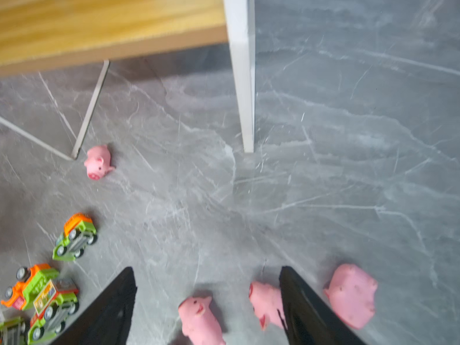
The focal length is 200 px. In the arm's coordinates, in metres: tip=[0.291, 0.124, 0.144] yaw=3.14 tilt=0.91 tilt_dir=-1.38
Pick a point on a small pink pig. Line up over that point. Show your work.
Small pink pig: pixel (201, 326)
Spot straight below the gripper: (237, 268)
Offset right in the picture ≈ -0.032 m
Offset up in the picture ≈ -0.043 m
Picture right, in the arm's axes = (cos(yaw), sin(yaw)) = (cos(3.14), sin(3.14)) = (-1.000, 0.002)
Picture up, in the arm's axes = (-sin(yaw), cos(yaw)) = (-0.002, -1.000)
Move = offset right · picture right + offset up · picture up = -0.032 · (-1.000, 0.002) + (-0.043) · (-0.002, -1.000) = (0.032, 0.043) m
New position = tip + move = (0.291, 0.124) + (0.032, 0.043) = (0.323, 0.167) m
Distance to move = √(0.032² + 0.043²) = 0.054 m
Lined up to begin with (within 0.02 m)? 0.054 ≥ 0.02, so no
